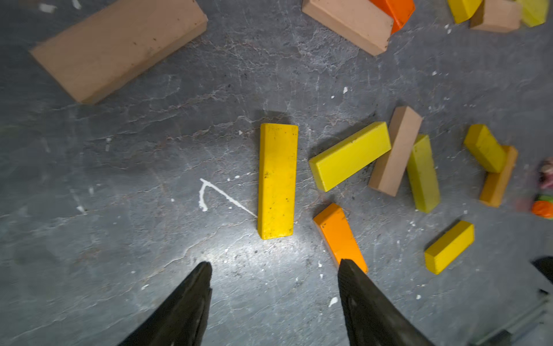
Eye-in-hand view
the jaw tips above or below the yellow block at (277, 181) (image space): below
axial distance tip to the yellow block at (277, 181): 7.3 centimeters
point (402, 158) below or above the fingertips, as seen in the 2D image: above
